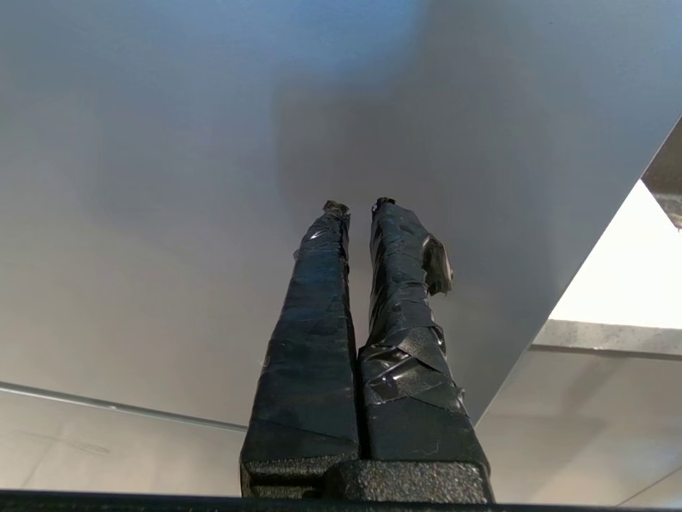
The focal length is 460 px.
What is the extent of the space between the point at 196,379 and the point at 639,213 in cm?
47.8

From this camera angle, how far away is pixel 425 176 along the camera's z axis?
17.9 cm

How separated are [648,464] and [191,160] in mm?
721

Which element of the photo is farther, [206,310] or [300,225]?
[206,310]

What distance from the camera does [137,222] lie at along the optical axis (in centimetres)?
20.6

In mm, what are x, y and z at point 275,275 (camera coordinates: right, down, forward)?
(-33, 10, 225)

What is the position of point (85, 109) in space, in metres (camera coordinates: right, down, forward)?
(-0.097, -0.055, 0.167)

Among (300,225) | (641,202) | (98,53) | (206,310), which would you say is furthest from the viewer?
(641,202)

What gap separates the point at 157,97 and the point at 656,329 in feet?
1.420

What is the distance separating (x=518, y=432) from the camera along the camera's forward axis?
0.585 m

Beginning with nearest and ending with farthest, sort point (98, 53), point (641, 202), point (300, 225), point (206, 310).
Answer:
point (98, 53) < point (300, 225) < point (206, 310) < point (641, 202)

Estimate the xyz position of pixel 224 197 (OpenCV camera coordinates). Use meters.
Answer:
(-0.049, -0.024, 0.192)

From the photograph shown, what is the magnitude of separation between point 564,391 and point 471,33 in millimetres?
458

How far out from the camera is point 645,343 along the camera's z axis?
0.426 metres

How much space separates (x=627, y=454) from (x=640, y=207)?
32.5cm

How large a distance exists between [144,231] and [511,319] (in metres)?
0.182

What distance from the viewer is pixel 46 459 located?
0.450 meters

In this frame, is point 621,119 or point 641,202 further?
point 641,202

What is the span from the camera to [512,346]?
9.92 inches

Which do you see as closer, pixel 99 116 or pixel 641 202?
pixel 99 116

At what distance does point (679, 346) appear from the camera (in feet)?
1.407

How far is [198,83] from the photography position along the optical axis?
15.8cm

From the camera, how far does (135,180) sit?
0.621 feet
